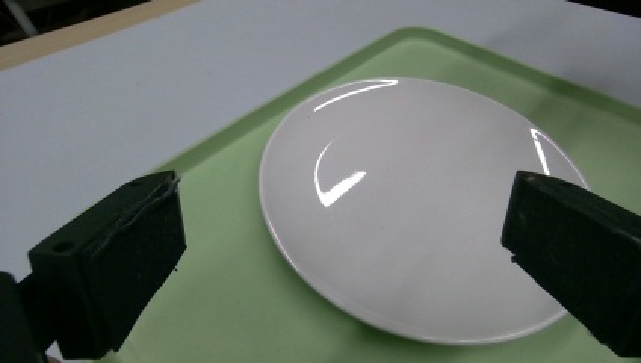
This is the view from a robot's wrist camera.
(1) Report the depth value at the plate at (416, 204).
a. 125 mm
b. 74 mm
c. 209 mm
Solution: c
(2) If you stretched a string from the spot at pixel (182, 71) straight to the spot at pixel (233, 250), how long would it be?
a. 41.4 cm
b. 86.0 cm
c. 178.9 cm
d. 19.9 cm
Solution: d
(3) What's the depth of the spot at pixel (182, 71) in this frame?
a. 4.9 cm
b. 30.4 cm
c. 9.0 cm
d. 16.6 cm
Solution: b
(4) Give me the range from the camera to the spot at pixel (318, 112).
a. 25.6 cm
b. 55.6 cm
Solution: a
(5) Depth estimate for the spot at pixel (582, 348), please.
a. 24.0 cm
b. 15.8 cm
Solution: b
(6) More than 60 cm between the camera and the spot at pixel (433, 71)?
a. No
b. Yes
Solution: a
